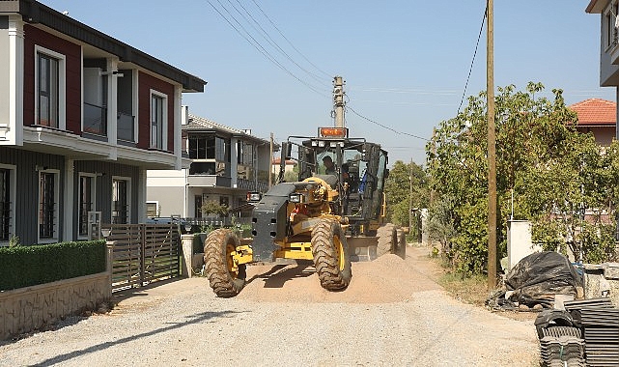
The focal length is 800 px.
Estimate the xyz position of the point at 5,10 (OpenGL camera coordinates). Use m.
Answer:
(-6.70, 3.82, -17.69)

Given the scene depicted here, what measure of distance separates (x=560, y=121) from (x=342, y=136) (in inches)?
251

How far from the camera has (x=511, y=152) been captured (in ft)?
72.0

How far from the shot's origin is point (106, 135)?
23.0m

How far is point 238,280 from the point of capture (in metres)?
17.5

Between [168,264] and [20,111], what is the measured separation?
585 centimetres

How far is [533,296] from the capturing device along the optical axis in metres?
16.0

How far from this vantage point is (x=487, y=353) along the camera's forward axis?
37.0ft

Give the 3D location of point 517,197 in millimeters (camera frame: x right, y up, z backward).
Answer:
(5472, -369, -21172)

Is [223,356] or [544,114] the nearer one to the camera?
[223,356]

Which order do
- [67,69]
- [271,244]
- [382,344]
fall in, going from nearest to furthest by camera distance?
[382,344] → [271,244] → [67,69]

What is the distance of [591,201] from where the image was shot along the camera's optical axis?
18234mm

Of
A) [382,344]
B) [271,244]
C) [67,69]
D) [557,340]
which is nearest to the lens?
[557,340]

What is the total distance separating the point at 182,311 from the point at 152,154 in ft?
37.7

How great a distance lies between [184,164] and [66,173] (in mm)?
7116

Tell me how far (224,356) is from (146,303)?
246 inches

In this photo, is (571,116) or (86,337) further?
(571,116)

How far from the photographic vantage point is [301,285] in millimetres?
17188

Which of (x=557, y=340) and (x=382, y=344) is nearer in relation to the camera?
(x=557, y=340)

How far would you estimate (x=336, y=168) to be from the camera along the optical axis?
66.5ft

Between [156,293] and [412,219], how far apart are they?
37.9 m

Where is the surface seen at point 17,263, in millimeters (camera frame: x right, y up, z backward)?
(-4785, -1307, -13180)

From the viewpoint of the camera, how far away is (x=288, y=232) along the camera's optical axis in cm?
1734
